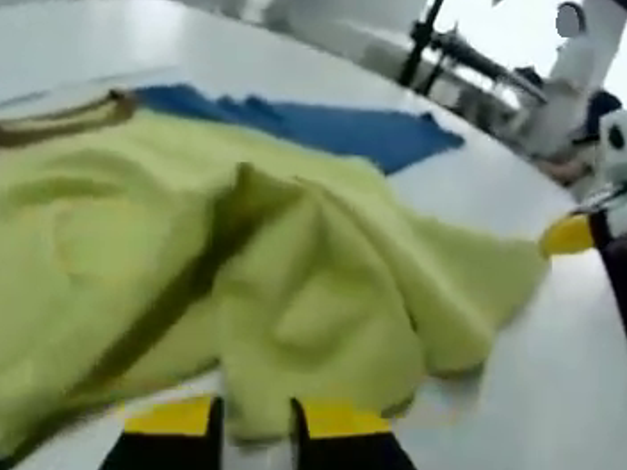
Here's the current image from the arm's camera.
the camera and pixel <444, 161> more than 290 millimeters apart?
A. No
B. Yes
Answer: B
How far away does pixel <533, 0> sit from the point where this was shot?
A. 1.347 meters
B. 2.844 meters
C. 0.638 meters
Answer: B
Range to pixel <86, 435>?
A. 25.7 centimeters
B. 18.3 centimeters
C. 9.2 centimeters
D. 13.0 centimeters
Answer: C
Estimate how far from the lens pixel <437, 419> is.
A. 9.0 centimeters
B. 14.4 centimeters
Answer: B
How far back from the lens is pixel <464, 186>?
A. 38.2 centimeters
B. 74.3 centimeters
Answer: A
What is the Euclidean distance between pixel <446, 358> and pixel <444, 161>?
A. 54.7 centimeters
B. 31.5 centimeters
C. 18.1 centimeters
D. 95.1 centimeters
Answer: B
